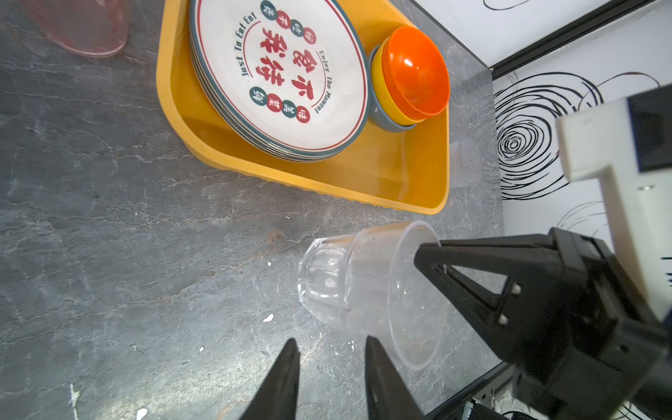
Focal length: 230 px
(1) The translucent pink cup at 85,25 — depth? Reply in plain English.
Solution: That's 190mm.
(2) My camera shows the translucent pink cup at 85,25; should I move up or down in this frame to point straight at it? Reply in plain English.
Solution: It has to go up to point at the translucent pink cup at 85,25.
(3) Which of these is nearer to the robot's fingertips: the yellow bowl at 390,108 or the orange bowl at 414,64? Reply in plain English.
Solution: The yellow bowl is closer.
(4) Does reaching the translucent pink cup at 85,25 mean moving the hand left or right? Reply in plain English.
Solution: Confirmed: left.
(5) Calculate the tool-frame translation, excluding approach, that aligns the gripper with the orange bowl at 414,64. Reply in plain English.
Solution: The alignment correction needed for the orange bowl at 414,64 in the tool frame is 118mm to the right and 115mm up.
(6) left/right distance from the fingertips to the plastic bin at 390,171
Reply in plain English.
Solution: 97mm to the right, approximately.
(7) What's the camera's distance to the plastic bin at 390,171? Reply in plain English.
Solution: 377mm or so.
